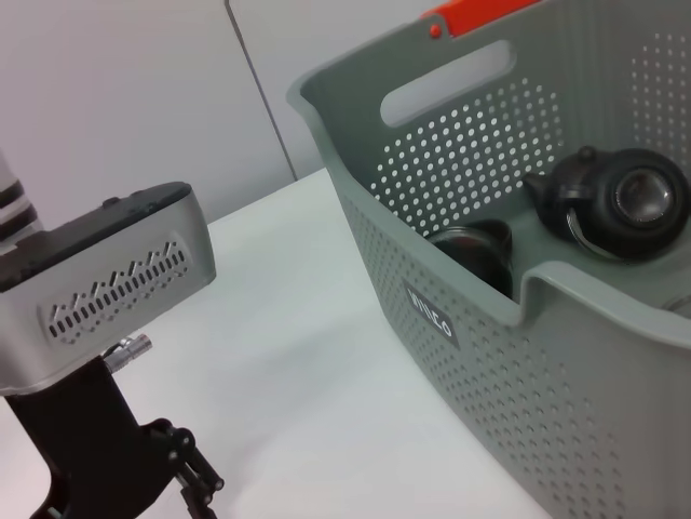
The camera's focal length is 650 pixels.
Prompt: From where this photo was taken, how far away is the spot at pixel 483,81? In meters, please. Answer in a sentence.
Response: Relative to the camera, the spot at pixel 483,81 sits at a depth of 0.505 m.

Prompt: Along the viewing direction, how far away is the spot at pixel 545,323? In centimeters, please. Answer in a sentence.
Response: The estimated depth of the spot at pixel 545,323 from the camera is 22.6 cm.

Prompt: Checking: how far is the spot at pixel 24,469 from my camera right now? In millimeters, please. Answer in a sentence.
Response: The spot at pixel 24,469 is at a depth of 497 mm.

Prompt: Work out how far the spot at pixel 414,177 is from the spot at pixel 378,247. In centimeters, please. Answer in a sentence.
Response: The direct distance between the spot at pixel 414,177 and the spot at pixel 378,247 works out to 13.3 cm.

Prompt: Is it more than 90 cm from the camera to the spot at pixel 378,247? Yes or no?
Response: no

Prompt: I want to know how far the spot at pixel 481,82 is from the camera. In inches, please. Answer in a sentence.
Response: The camera is separated from the spot at pixel 481,82 by 19.9 in.

